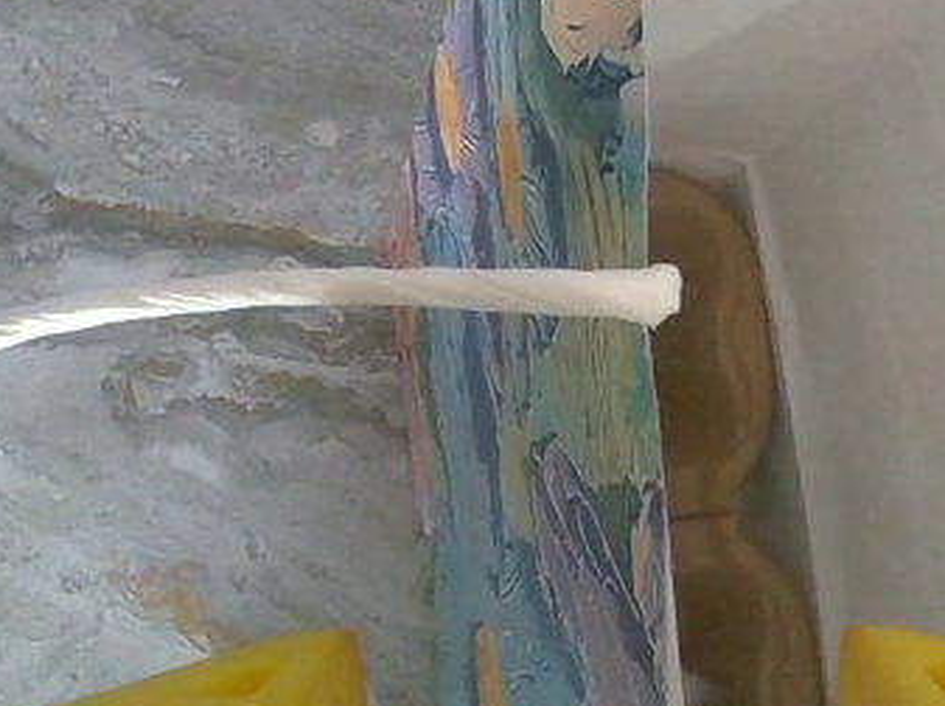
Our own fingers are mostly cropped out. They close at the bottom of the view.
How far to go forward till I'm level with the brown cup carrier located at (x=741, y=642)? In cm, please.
approx. 18.7 cm
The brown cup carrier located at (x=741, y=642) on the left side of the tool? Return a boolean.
false
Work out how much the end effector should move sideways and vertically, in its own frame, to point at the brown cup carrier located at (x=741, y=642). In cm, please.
right: 4.5 cm, down: 17.3 cm
